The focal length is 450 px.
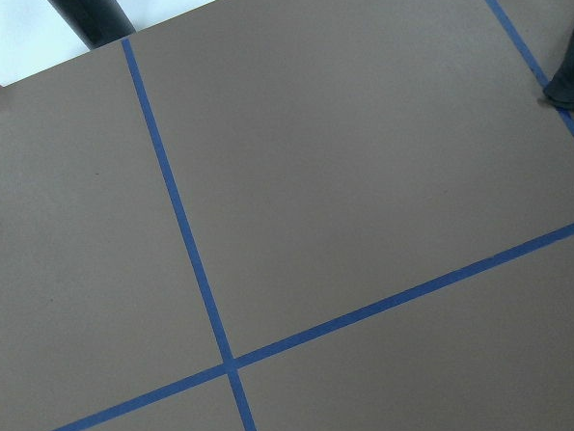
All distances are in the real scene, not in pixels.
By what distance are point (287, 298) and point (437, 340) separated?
0.144 meters

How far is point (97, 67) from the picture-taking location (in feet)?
1.744

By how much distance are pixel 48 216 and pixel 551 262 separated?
512mm

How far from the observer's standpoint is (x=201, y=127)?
49.6cm

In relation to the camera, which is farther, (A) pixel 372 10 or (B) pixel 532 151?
(A) pixel 372 10

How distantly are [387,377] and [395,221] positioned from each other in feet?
0.485

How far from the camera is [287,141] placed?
48.0 cm

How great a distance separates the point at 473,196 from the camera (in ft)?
1.453

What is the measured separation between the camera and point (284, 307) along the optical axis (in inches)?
17.09

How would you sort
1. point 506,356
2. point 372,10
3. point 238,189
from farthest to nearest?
point 372,10
point 238,189
point 506,356

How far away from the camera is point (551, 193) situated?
43.5 cm

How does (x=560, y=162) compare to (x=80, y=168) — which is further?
(x=80, y=168)

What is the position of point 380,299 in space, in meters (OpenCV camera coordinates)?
(0.089, 0.080, 0.426)

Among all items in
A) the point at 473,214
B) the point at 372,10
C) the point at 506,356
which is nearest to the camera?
the point at 506,356

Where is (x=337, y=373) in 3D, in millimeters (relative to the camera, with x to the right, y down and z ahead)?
(46, 146, 412)

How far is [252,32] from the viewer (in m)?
0.521

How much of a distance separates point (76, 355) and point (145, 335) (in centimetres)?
7.2

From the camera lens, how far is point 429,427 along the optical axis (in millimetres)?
392

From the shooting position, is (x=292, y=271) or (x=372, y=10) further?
(x=372, y=10)

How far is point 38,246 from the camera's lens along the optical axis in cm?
47.9

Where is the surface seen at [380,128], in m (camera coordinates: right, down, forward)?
(0.098, -0.091, 0.473)

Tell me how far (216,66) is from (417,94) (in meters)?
0.225

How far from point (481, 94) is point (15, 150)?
0.518 metres
